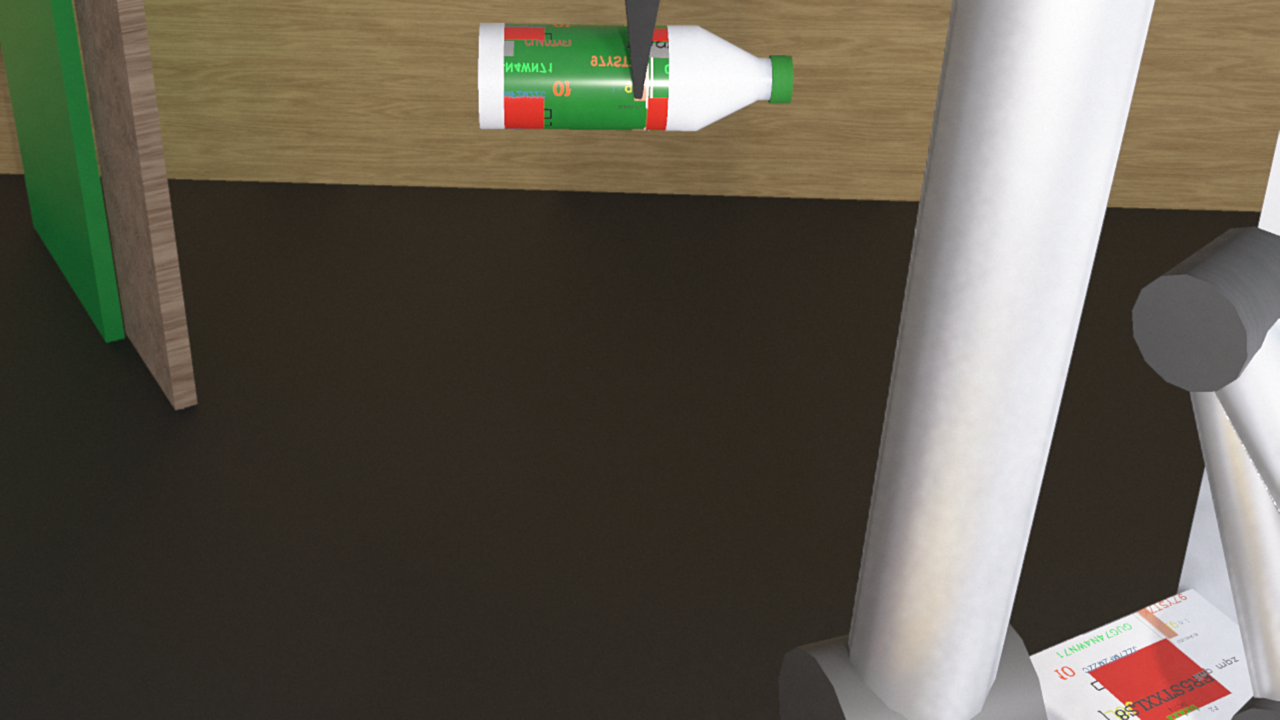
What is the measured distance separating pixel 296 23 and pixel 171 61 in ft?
0.881

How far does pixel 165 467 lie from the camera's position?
3.009m

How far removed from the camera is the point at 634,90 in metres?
1.140

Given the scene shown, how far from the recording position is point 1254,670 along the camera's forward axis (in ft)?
3.122

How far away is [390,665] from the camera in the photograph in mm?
2627

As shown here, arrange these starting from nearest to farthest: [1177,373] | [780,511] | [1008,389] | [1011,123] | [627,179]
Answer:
1. [1011,123]
2. [1008,389]
3. [1177,373]
4. [780,511]
5. [627,179]

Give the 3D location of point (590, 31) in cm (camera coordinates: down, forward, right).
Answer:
(-20.1, 115.3, -3.0)

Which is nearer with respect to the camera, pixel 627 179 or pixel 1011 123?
pixel 1011 123

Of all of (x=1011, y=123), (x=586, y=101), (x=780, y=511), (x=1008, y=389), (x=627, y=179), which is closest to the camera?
(x=1011, y=123)

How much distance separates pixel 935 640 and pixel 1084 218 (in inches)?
9.02

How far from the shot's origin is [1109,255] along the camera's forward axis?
3.636 metres

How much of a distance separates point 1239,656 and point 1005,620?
47.6 centimetres

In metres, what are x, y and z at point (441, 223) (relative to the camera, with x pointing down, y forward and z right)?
(-0.268, 3.700, -0.390)

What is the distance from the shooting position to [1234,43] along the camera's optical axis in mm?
3605

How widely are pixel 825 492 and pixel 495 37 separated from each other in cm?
191.9

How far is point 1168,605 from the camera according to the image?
1330 mm

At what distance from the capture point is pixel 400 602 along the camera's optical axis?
2740 mm

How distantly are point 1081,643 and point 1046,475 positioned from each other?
1.769 meters

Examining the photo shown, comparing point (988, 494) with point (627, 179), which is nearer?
point (988, 494)

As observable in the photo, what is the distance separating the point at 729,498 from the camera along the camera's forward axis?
296.4 cm

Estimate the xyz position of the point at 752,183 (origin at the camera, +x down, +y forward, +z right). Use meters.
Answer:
(-0.357, 3.803, 0.227)

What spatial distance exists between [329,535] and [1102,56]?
7.579 feet

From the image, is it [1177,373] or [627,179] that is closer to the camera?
[1177,373]
